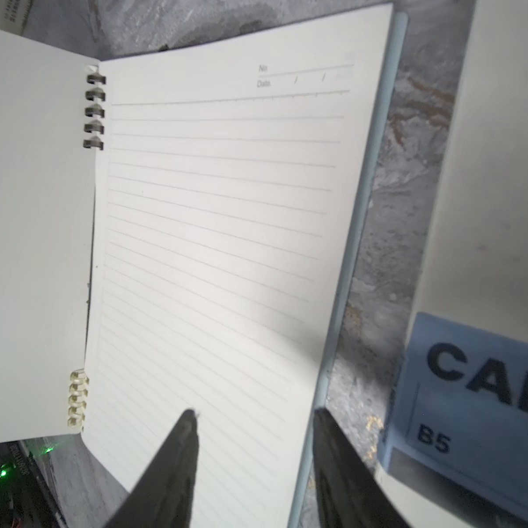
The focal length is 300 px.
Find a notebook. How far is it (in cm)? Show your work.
Position in the image: (104, 221)
Endpoints: (122, 484), (126, 58)
Size in pixels = √((126 − 122)² + (484 − 58)²) = 426 px
Physical size ≈ 27.3 cm
Depth = focal length × physical size / size in pixels = 300 × 27.3 / 426 = 19.2 cm
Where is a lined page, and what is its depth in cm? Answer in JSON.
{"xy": [230, 158], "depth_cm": 14.3}
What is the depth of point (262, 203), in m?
0.13
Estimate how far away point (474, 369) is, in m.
0.09
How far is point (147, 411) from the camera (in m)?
0.19
